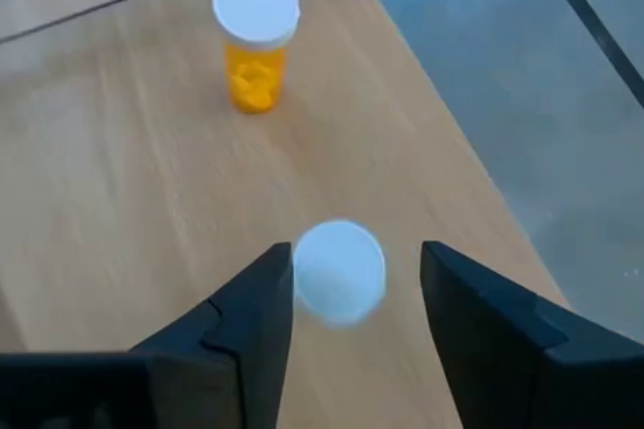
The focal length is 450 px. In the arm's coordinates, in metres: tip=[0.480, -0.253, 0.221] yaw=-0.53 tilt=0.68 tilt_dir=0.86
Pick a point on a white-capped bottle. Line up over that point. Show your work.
White-capped bottle: at (341, 272)
Going straight down, the gripper lands at: (356, 265)
Gap right in the picture ≈ -0.004 m
Gap up in the picture ≈ -0.003 m
Picture right, in the arm's axes = (cos(yaw), sin(yaw)) = (cos(-0.53), sin(-0.53)) = (0.863, -0.506)
Picture up, in the arm's axes = (-sin(yaw), cos(yaw)) = (0.506, 0.863)
Move = gap right × picture right + gap up × picture up = -0.004 × (0.863, -0.506) + (-0.003) × (0.506, 0.863) = (-0.005, -0.001) m
New position = tip + move = (0.480, -0.253) + (-0.005, -0.001) = (0.475, -0.254) m
Length of the move = √((-0.005)² + (-0.001)²) = 0.005 m
Lined up before moving (within 0.02 m)? 0.005 < 0.02, so yes
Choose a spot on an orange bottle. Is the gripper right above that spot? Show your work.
Orange bottle: at (255, 56)
Going straight down, the gripper lands at: (356, 265)
Gap right in the picture ≈ -0.030 m
Gap up in the picture ≈ 0.071 m
Picture right, in the arm's axes = (cos(yaw), sin(yaw)) = (cos(-0.53), sin(-0.53)) = (0.863, -0.506)
Picture up, in the arm's axes = (-sin(yaw), cos(yaw)) = (0.506, 0.863)
Move = gap right × picture right + gap up × picture up = -0.030 × (0.863, -0.506) + 0.071 × (0.506, 0.863) = (0.010, 0.076) m
New position = tip + move = (0.480, -0.253) + (0.010, 0.076) = (0.490, -0.177) m
Length of the move = √(0.010² + 0.076²) = 0.077 m
Lined up (within 0.02 m)? 0.077 ≥ 0.02, so no
